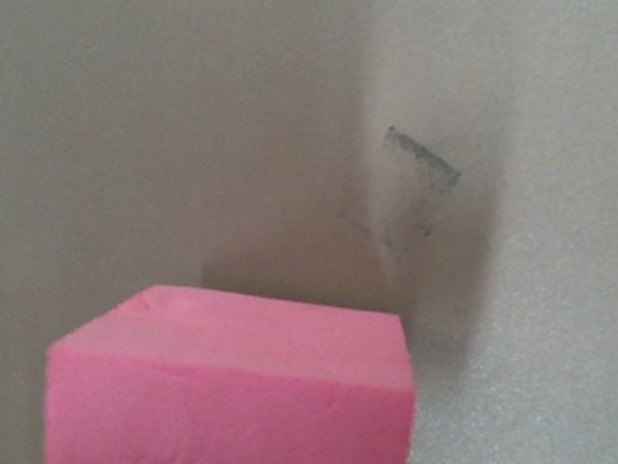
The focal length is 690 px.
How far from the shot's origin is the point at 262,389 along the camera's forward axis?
107 mm

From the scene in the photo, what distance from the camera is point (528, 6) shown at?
153 mm

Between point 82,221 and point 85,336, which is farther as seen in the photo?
point 82,221

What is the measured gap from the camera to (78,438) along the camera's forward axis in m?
0.11

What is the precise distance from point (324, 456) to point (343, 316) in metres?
0.05

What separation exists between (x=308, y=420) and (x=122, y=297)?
0.272 ft

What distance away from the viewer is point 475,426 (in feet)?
0.56

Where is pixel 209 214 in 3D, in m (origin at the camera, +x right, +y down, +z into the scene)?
(-0.025, -0.004, 0.168)

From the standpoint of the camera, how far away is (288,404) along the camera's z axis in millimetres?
107

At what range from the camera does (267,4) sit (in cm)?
15.8

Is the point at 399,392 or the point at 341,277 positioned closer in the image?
the point at 399,392

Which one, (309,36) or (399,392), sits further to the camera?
(309,36)

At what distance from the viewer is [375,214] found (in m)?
0.16

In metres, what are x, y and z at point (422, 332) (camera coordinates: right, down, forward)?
(0.028, 0.025, 0.168)

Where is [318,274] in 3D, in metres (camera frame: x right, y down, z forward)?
(0.002, 0.011, 0.168)

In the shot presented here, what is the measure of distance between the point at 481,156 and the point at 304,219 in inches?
1.71

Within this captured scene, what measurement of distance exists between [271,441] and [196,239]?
7.2 centimetres

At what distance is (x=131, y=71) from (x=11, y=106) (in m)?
0.03

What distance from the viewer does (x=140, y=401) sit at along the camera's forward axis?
0.11m

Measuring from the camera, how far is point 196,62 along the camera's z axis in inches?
6.38
